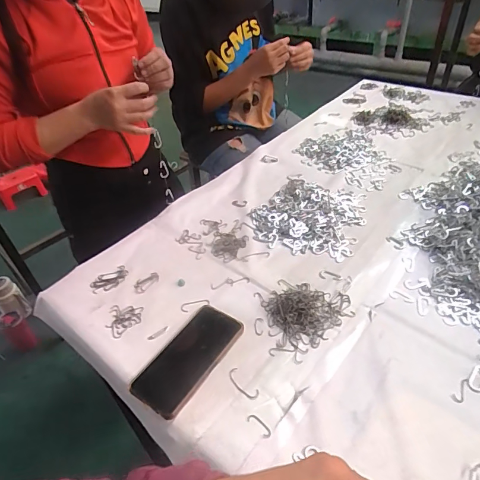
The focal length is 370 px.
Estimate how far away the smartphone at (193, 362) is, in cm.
53.0
